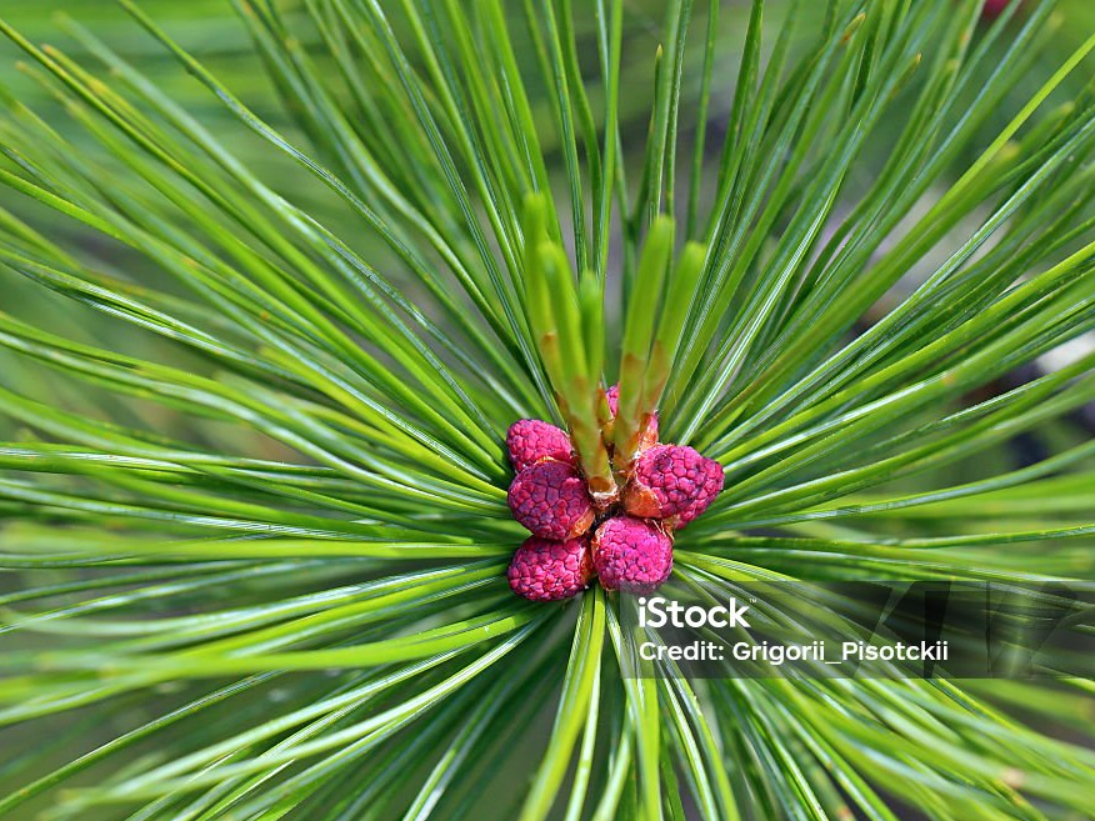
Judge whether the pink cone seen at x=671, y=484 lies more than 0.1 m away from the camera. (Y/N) Y.
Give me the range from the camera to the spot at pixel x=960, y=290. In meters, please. About 0.172 m.
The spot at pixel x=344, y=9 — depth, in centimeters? About 17.8 cm.
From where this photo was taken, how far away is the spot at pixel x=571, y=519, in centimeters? About 17.5 cm.
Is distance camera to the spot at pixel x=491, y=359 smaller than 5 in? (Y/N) N.
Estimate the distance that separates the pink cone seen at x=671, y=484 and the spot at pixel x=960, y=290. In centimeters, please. About 4.4 cm.
